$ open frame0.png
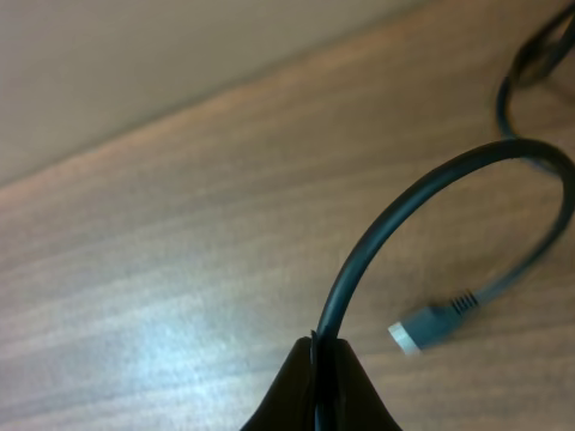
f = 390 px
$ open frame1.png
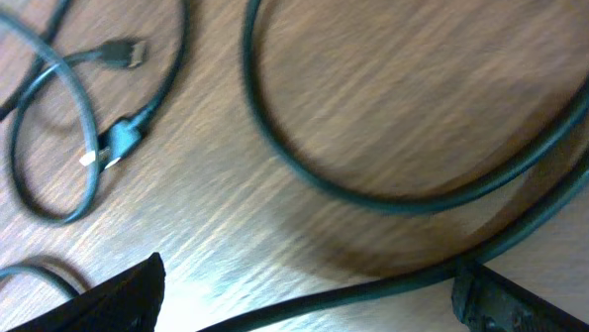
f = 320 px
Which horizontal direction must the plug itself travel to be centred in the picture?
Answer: right
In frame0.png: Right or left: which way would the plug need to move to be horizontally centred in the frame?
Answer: left
